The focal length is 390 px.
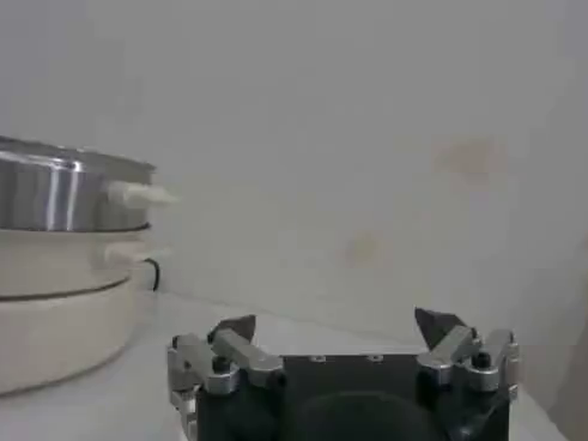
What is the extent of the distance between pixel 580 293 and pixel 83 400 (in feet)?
2.271

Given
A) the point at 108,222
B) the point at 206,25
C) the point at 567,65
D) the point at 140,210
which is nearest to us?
the point at 108,222

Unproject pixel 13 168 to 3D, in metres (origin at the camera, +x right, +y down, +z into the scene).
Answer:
(-0.225, -0.042, 0.327)

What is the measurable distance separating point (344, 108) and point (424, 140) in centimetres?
14.4

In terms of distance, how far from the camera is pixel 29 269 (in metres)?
0.344

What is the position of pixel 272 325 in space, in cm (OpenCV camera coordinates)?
(-3.4, 17.1, 64.0)

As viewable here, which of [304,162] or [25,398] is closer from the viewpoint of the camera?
[25,398]

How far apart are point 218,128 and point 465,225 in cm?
45.5

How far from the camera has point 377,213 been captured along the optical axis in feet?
2.146

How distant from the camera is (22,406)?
1.126ft

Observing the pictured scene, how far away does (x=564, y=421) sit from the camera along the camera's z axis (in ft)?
1.980

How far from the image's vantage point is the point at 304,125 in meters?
0.672

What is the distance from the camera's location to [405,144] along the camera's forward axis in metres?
0.638

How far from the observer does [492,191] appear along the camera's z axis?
0.613 metres

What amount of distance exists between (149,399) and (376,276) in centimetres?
40.5

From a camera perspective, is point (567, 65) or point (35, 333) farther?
point (567, 65)

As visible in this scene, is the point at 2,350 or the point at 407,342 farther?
the point at 407,342

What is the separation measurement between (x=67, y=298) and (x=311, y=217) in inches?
15.66

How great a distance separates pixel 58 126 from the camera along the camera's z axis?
2.529 feet

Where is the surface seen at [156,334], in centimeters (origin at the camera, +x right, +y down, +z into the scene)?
(-18.4, 15.4, 53.3)

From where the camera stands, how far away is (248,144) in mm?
694

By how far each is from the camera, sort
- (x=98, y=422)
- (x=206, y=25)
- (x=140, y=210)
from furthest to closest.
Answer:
1. (x=206, y=25)
2. (x=140, y=210)
3. (x=98, y=422)

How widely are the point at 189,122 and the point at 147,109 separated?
85 millimetres
